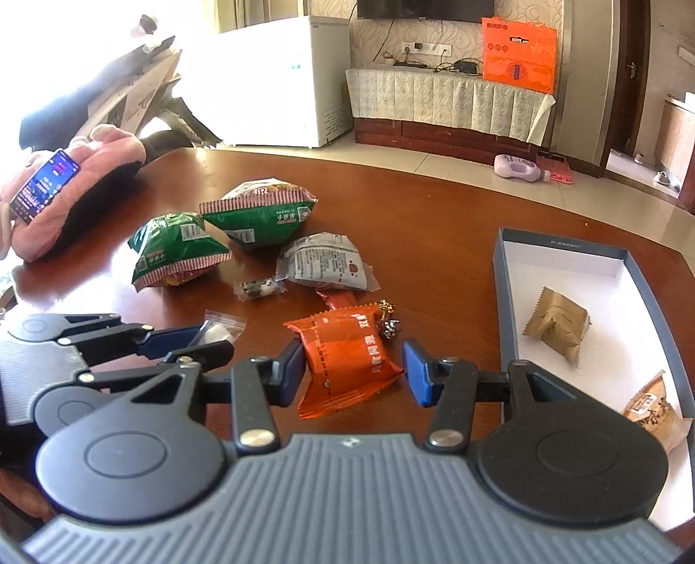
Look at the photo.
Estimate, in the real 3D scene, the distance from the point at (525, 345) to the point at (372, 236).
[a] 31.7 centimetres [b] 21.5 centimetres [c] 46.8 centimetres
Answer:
b
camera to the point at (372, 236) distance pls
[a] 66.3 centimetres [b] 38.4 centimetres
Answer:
b
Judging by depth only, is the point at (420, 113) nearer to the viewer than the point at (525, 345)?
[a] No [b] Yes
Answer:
a
